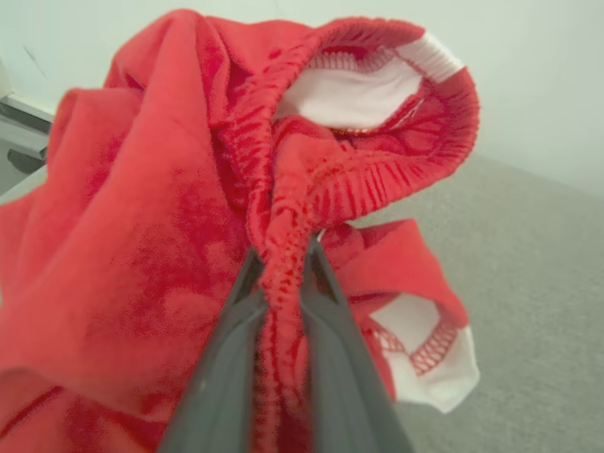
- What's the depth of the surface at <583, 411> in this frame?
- approximately 6.6 in
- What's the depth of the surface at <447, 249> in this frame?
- approximately 9.1 in
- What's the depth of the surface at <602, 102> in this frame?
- approximately 14.0 in
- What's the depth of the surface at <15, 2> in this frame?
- approximately 19.9 in
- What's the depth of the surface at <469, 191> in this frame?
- approximately 11.3 in
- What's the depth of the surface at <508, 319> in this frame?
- approximately 7.8 in
